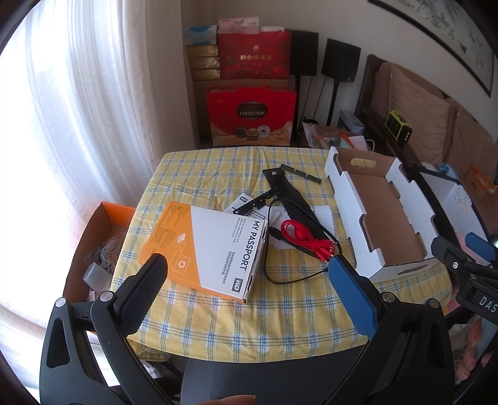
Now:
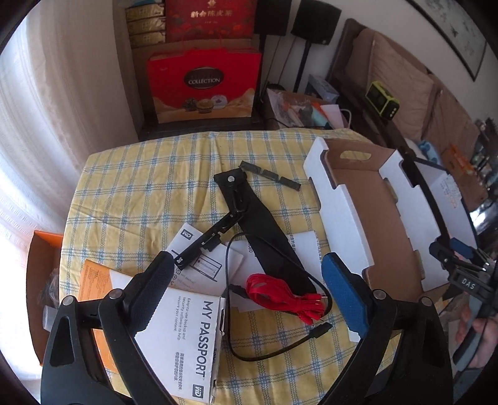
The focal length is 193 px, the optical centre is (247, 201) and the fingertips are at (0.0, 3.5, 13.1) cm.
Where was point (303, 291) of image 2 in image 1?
[320, 237]
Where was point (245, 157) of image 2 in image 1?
[284, 162]
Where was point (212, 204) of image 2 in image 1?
[260, 186]
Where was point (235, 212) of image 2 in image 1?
[275, 190]
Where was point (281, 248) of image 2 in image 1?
[306, 210]
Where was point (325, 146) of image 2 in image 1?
[336, 151]
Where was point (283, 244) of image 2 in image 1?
[307, 209]
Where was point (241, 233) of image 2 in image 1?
[279, 200]
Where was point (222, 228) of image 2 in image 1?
[266, 196]
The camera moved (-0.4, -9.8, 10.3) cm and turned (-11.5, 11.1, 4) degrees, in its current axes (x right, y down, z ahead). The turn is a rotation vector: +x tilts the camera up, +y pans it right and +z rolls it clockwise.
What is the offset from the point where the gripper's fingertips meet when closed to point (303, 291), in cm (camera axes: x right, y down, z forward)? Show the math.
In image 1: (320, 237)
Lens distortion: significant, but it mostly cancels in the depth
Without the rotation = (320, 237) rotated by (11.5, -11.1, -4) degrees = (280, 193)
Shift in y = 193 - 291 = -98 px
Pixels from centre = 193 - 201 = -8 px
Depth = (focal length * move down - pixels from centre * move ahead) / shift = (193 * (-9.8) - (-8) * 10.3) / (-98) = (-1891.4 - (-82.4)) / (-98) = -1809 / (-98) = 18.5 cm
Right of the camera ~ 6.1 cm
Down from the camera ~ 9.7 cm
From the fingertips = (right, down, depth) - fingertips = (6.1, 9.7, 18.5) - (0.0, 3.5, 13.1) = (6.1, 6.2, 5.4) cm
If I closed now, would that point be between the fingertips? no
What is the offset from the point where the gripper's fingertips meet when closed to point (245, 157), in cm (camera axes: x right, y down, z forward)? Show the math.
In image 1: (284, 162)
Lens distortion: small
Without the rotation = (284, 162) rotated by (11.5, -11.1, -4) degrees = (243, 119)
Shift in y = 119 - 157 = -38 px
Pixels from centre = 119 - 201 = -82 px
Depth = (focal length * move down - pixels from centre * move ahead) / shift = (193 * (-9.8) - (-82) * 10.3) / (-38) = (-1891.4 - (-844.6)) / (-38) = -1046.8 / (-38) = 27.5 cm
Right of the camera ~ -0.3 cm
Down from the camera ~ -6.4 cm
From the fingertips = (right, down, depth) - fingertips = (-0.3, -6.4, 27.5) - (0.0, 3.5, 13.1) = (-0.3, -9.9, 14.4) cm
If I closed now, would that point be between the fingertips? no
